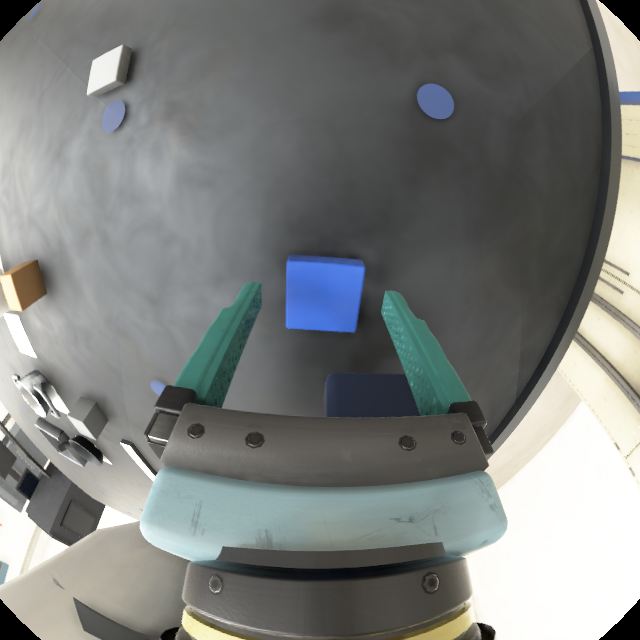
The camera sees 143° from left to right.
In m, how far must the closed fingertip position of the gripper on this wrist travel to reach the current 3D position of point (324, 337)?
0.067

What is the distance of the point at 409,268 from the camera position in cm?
19.4

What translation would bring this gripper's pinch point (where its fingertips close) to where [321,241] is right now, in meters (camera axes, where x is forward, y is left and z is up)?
(0.016, 0.001, 0.043)

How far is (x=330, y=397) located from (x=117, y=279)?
9.01 inches

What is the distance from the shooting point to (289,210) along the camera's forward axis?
172 millimetres

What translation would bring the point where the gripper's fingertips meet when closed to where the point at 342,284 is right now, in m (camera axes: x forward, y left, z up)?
(0.015, -0.014, 0.011)

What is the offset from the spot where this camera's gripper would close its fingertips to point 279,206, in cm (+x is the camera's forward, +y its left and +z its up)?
(0.3, 3.1, 6.7)

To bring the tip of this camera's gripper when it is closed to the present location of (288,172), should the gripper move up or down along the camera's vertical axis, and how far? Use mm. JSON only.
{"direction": "up", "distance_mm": 88}

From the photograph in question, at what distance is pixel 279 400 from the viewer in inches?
10.61

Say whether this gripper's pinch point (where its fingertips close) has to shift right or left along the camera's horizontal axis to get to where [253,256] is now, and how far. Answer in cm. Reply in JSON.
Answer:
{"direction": "left", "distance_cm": 5.3}

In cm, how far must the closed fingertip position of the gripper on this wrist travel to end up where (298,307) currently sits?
3.1

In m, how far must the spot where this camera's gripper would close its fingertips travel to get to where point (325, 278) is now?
0.019

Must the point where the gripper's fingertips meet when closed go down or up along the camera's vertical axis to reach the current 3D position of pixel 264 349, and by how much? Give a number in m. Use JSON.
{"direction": "down", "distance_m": 0.042}

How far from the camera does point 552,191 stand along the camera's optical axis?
147 millimetres

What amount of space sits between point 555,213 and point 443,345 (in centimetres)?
18.2

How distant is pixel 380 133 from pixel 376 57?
6.5 cm

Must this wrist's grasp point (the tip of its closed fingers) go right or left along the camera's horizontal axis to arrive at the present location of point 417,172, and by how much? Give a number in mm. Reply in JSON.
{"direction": "right", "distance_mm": 69}

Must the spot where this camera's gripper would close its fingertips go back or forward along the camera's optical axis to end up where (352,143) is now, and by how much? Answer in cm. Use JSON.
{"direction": "back", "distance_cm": 2.1}

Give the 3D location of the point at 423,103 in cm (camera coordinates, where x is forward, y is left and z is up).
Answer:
(12.5, -7.3, 15.3)

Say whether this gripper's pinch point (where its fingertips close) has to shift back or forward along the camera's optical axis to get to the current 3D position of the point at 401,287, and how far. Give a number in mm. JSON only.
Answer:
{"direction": "forward", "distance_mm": 34}
